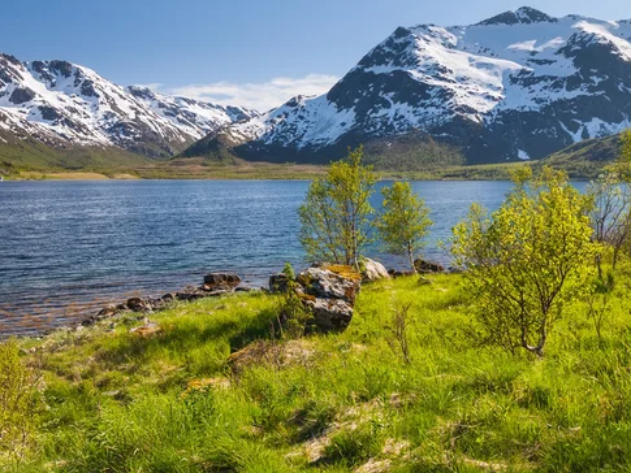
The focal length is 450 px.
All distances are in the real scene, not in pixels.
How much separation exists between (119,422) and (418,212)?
4157 cm

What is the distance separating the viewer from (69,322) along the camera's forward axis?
34.2 m

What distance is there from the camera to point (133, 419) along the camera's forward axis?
8391 millimetres

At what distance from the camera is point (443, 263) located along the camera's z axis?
6247 cm

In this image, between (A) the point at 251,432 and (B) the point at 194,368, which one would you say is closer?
(A) the point at 251,432

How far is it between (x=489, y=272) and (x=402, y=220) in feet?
115

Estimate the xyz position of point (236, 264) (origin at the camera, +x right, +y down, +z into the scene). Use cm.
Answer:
(-1101, 389, 6157)

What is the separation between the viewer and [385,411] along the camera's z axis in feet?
25.6

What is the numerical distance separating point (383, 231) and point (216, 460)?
132ft

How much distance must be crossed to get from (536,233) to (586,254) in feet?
3.49

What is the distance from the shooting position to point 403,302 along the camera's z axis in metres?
23.3

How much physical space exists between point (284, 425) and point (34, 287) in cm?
4720

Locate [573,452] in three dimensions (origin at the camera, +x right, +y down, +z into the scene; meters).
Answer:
(3.21, 2.71, 5.75)

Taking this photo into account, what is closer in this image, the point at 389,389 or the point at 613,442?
the point at 613,442

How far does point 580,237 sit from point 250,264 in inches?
2135

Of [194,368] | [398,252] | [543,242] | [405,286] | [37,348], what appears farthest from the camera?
[398,252]

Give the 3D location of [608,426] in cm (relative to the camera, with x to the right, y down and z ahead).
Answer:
(381, 249, 602)

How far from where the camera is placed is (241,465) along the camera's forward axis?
668 cm

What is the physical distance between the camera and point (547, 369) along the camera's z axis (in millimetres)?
8574

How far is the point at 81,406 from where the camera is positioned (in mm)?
15133

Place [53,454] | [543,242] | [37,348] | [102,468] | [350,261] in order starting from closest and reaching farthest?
[102,468]
[53,454]
[543,242]
[37,348]
[350,261]

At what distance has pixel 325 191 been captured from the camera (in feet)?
124
